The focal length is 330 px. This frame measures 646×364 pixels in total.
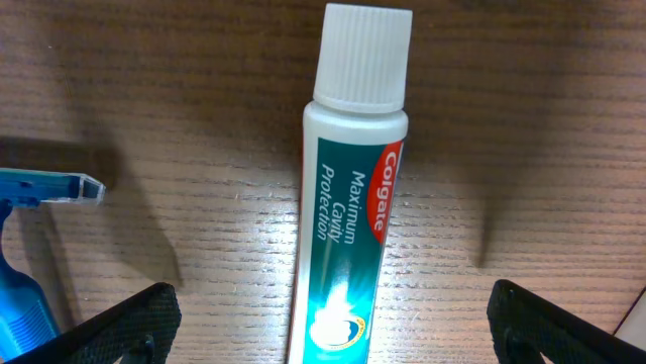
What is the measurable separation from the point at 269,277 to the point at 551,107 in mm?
91

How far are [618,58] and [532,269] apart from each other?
0.210ft

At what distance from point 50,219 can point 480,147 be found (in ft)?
0.39

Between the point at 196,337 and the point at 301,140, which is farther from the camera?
the point at 196,337

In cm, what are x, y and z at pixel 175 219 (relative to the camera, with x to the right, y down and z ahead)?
(-4.1, 1.0, 9.1)

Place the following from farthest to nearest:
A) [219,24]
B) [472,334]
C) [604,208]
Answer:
1. [472,334]
2. [604,208]
3. [219,24]

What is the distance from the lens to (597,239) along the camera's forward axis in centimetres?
10.1

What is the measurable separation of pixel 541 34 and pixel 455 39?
0.79 inches

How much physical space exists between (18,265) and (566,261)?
0.547 feet

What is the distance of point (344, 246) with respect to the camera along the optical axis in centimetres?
7.2

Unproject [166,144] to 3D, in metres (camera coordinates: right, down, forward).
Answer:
(-0.040, -0.010, 0.082)

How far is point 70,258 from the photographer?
9.4cm

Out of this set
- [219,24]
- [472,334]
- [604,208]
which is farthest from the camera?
[472,334]

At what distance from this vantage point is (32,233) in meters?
0.09

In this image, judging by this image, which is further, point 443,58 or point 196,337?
point 196,337

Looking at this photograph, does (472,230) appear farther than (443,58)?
Yes

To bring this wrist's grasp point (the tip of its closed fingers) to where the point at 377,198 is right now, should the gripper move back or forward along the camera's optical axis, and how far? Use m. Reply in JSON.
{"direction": "back", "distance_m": 0.028}

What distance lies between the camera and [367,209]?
6.8 cm

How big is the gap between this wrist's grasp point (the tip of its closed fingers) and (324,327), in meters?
0.01

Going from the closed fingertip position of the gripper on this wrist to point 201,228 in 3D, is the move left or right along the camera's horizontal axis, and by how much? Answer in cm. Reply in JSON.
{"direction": "left", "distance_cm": 3.4}

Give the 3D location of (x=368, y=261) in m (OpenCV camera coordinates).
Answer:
(0.010, 0.018, 0.076)

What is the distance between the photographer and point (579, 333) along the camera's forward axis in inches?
2.47

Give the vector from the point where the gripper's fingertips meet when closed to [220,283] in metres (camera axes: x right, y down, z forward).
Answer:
(-0.031, -0.003, 0.005)

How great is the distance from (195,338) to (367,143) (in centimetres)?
9.4

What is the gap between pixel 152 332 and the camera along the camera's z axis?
8.3 cm

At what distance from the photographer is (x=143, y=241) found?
0.306 ft

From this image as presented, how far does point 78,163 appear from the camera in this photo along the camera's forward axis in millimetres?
82
